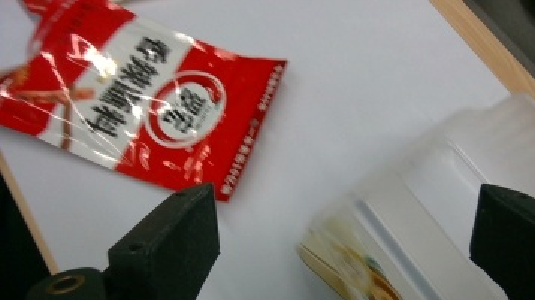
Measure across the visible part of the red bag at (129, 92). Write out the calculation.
Physical size ≈ 19.3 cm
Endpoints: (30, 59), (256, 135)
Size in pixels = √((256 − 30)² + (135 − 59)²) = 238 px
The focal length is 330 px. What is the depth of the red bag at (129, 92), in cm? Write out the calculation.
Depth = focal length × physical size / size in pixels = 330 × 19.3 / 238 = 26.8 cm
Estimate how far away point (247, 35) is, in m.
0.346
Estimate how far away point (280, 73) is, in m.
0.310
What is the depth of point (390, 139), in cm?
33.9
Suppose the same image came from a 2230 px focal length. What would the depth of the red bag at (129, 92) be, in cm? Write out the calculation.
Depth = focal length × physical size / size in pixels = 2230 × 19.3 / 238 = 180.8 cm
